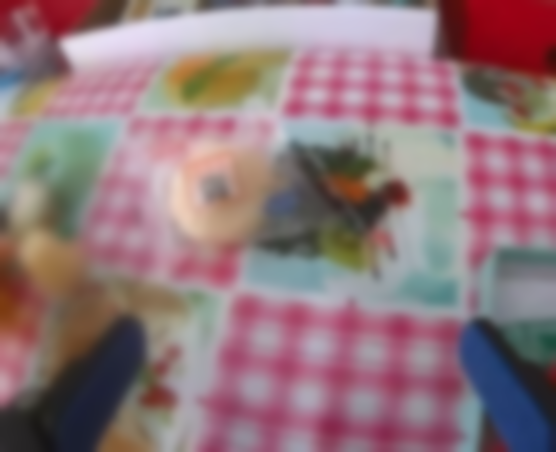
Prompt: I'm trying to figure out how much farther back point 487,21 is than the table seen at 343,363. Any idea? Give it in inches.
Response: approx. 4.2 inches

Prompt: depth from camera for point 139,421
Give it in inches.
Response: approx. 6.8 inches

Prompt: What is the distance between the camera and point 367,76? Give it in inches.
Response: approx. 10.2 inches

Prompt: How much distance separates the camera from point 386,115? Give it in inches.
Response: approx. 9.5 inches

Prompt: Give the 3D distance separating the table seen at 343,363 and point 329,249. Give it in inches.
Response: approx. 2.5 inches

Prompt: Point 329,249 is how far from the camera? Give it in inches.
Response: approx. 8.2 inches

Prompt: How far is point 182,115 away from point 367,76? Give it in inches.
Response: approx. 5.6 inches

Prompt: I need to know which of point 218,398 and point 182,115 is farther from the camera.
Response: point 182,115

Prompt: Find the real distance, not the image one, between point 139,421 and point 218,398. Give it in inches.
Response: approx. 1.9 inches

